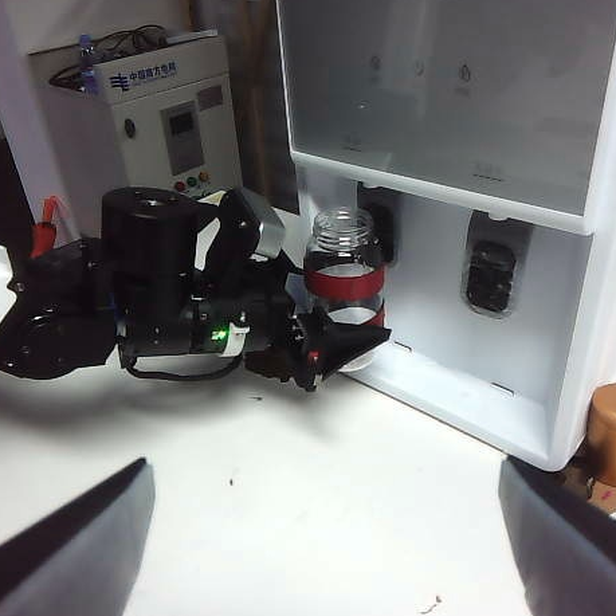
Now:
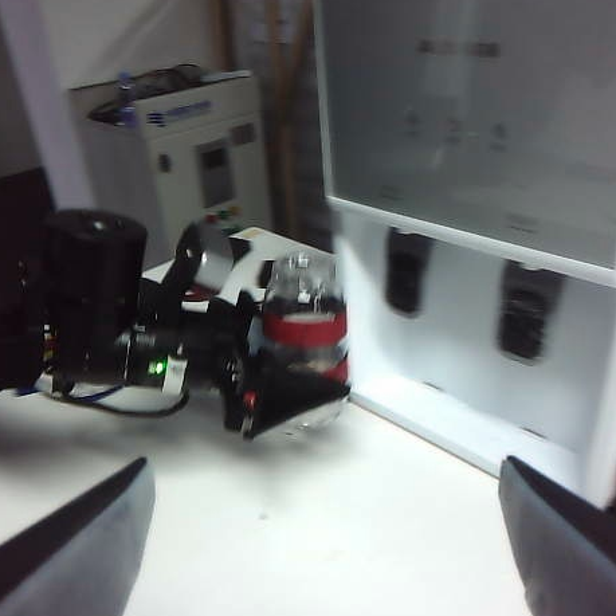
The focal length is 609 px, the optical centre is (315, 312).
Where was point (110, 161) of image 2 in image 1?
[74, 128]
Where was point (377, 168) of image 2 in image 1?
[341, 119]
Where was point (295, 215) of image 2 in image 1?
[267, 180]
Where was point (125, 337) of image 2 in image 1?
moved
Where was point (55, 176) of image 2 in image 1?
[17, 145]
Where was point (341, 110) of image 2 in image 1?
[302, 59]
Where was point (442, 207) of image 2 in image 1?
[407, 158]
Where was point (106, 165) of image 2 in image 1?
[70, 132]
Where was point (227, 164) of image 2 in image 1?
[196, 128]
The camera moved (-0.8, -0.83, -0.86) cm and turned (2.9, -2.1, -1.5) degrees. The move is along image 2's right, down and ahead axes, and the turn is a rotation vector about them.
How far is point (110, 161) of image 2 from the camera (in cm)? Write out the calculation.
Same point in image 1: (74, 128)
Lens distortion: small
Without the rotation = (74, 128) rotated by (-2.9, 2.1, 1.5) degrees = (107, 158)
Shift in x = 107 - 110 = -3 px, too small to triangulate
Estimated depth ≈ 206.4 cm
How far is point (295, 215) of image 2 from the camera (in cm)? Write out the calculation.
Same point in image 1: (267, 180)
Lens distortion: small
Without the rotation = (267, 180) rotated by (-2.9, 2.1, 1.5) degrees = (293, 211)
Shift in y = 211 - 215 = -4 px, too small to triangulate
Estimated depth ≈ 256.5 cm
